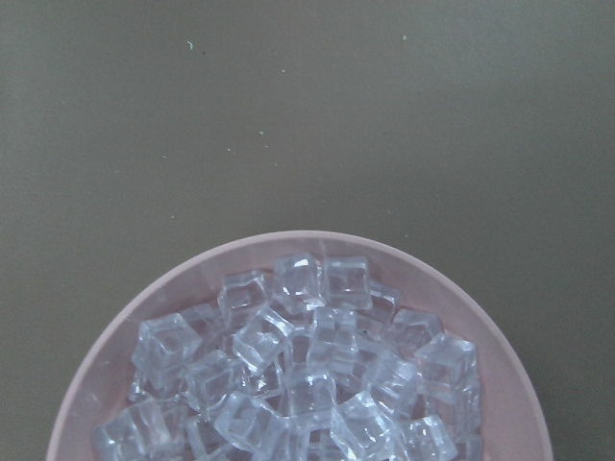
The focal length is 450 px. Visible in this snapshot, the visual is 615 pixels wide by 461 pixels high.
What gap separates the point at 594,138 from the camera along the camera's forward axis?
1.035 ft

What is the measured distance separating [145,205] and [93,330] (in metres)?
0.086

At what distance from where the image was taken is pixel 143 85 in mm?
313

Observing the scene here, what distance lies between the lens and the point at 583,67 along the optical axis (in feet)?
1.072

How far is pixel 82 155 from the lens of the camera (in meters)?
0.301

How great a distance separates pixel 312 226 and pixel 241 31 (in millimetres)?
154

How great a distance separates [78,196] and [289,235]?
0.176 m

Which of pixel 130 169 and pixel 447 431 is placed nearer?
pixel 447 431

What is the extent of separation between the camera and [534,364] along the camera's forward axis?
0.928 ft

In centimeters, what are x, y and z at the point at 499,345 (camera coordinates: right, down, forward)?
(8.2, 4.8, 19.1)

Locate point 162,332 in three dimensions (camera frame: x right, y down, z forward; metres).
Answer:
(-0.067, 0.046, 0.207)

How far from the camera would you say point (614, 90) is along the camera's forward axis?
0.324 m

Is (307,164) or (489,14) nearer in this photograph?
(307,164)

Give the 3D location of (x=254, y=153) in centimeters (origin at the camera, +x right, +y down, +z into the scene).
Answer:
(-3.7, -5.5, 30.6)

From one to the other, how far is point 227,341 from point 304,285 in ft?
0.152

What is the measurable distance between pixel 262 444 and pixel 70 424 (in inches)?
3.34

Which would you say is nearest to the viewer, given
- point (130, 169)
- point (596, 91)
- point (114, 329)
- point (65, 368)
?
point (114, 329)

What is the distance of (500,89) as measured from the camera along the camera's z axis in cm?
32.1

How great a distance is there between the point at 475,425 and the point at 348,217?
143mm

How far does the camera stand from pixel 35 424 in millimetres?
266

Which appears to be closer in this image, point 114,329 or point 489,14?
point 114,329

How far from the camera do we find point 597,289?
0.294 meters

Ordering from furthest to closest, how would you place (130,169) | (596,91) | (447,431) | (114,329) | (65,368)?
(596,91) → (130,169) → (65,368) → (447,431) → (114,329)
